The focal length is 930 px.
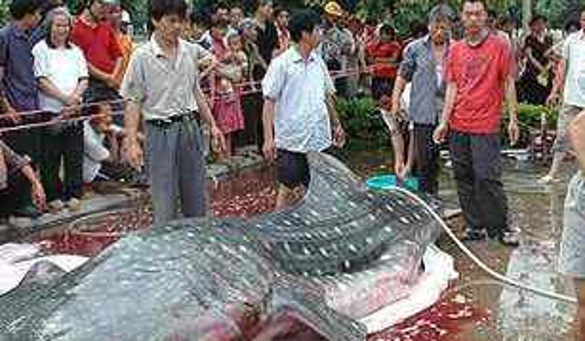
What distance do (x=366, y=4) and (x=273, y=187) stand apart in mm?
11104

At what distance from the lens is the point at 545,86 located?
44.7 feet

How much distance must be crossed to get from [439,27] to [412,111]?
0.74 meters

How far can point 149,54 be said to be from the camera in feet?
19.1

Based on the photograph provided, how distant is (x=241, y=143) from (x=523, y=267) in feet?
17.5

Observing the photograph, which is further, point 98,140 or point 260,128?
point 260,128

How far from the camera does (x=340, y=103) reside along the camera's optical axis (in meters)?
12.6

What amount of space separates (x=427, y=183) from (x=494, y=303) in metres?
2.35

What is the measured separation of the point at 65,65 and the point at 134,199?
145 cm

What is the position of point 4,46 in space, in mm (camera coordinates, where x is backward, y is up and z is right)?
(-7702, 1000, -2294)

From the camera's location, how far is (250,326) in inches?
171

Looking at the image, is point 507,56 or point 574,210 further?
point 507,56

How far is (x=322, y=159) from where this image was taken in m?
6.35

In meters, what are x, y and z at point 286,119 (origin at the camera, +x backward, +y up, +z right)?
(-6.62, 0.36, -0.04)

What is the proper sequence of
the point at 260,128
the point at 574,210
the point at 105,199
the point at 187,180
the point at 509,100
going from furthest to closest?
the point at 260,128
the point at 105,199
the point at 509,100
the point at 187,180
the point at 574,210

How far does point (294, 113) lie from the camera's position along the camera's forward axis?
21.6ft

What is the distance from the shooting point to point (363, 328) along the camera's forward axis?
15.4 ft

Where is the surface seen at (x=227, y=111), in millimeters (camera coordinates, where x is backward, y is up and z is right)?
(-10397, 656, -709)

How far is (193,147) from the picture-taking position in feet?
19.8

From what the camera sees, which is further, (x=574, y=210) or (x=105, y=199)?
(x=105, y=199)

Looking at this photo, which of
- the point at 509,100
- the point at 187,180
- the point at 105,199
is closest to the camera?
the point at 187,180

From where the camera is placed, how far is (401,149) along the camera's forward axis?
911cm

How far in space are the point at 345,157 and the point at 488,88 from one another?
15.5 feet
